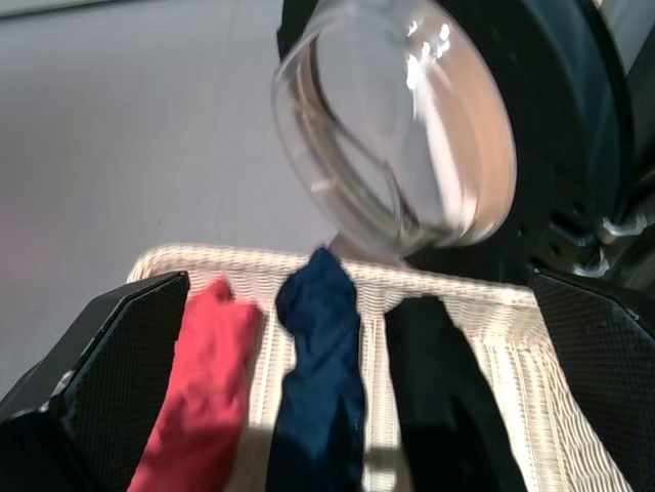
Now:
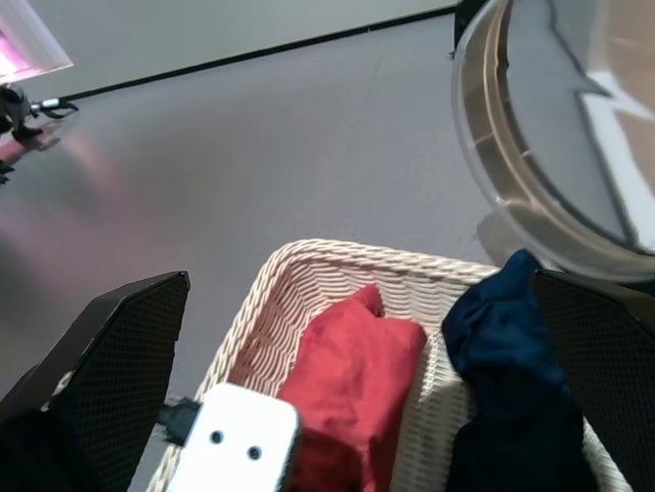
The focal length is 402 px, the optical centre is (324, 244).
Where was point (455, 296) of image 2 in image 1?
[281, 283]
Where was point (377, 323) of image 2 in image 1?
[222, 308]
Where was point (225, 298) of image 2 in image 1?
[102, 280]
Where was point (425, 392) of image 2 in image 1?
[266, 348]
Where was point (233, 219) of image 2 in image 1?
[100, 199]
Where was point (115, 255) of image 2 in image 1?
out of view
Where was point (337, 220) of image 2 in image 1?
[207, 195]
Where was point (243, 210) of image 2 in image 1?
[109, 188]
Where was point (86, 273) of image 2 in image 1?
out of view
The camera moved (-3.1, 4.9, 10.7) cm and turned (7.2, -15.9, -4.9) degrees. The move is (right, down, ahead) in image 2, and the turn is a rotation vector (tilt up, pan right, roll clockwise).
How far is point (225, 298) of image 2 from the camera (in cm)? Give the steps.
In image 1: (102, 280)
Lens distortion: small
Corrected for the turn = (102, 280) rotated by (-7.2, 15.9, 4.9) degrees = (225, 312)
Shift in y = 312 - 298 = 14 px
Pixels from centre = 312 - 244 = 68 px
Depth = (focal length * move down - pixels from centre * move ahead) / shift = (402 * 4.9 - 68 * 10.7) / 14 = (1969.8 - 727.6) / 14 = 1242.2 / 14 = 88.7 cm
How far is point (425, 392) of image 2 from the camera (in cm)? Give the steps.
In image 1: (266, 348)
Lens distortion: small
Corrected for the turn = (266, 348) rotated by (-7.2, 15.9, 4.9) degrees = (367, 403)
Shift in x = 367 - 425 = -58 px
Pixels from centre = 367 - 324 = 43 px
Depth = (focal length * move right - pixels from centre * move ahead) / shift = (402 * (-3.1) - 43 * 10.7) / (-58) = (-1246.2 - 460.1) / (-58) = -1706.3 / (-58) = 29.4 cm
